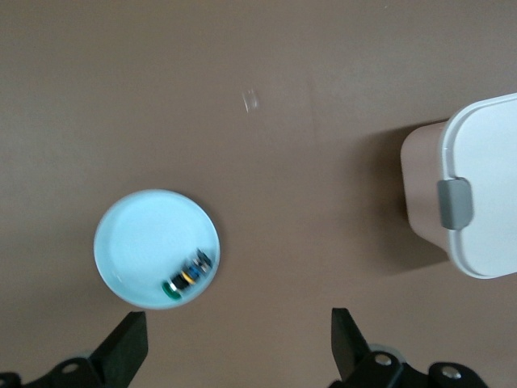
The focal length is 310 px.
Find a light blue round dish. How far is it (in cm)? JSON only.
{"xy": [155, 229], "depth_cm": 49.2}
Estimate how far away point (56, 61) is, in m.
0.441
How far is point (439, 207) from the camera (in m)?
0.415
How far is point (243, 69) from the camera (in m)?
0.479
